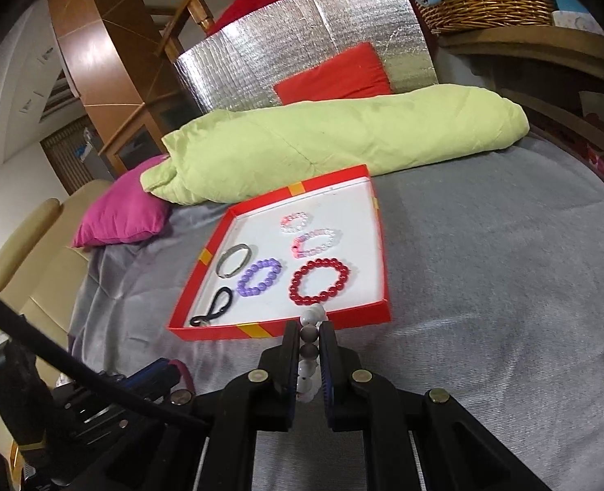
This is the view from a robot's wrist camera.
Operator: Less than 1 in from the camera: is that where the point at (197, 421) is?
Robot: no
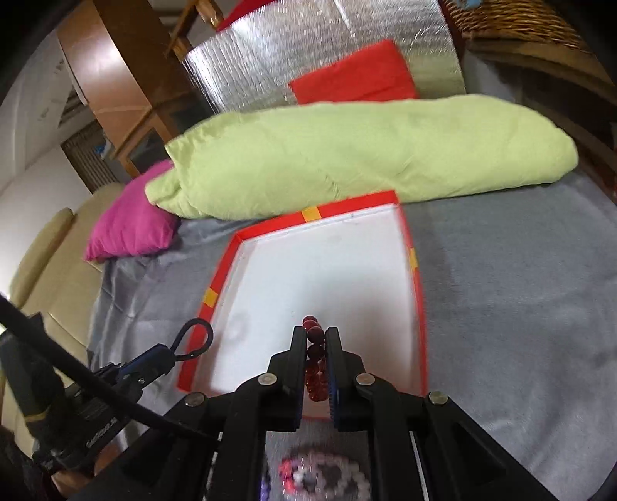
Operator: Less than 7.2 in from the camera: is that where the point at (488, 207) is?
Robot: no
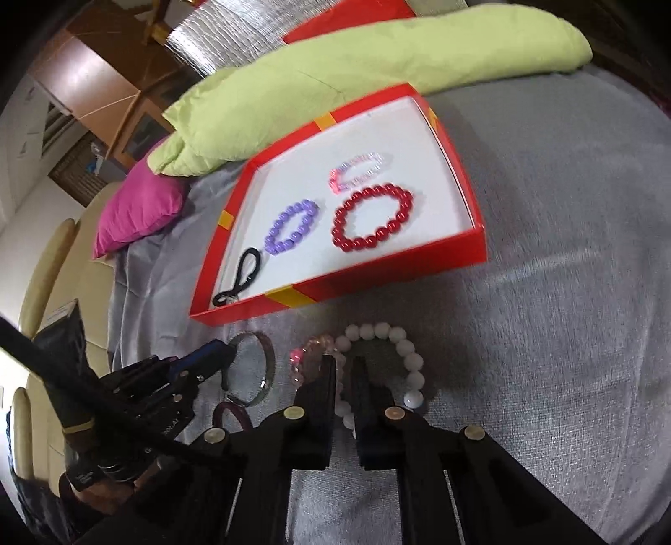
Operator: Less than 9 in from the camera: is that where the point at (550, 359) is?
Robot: yes
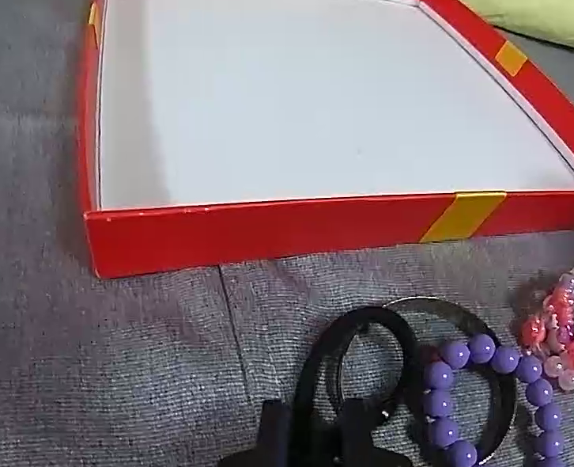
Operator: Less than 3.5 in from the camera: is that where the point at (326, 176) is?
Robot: no
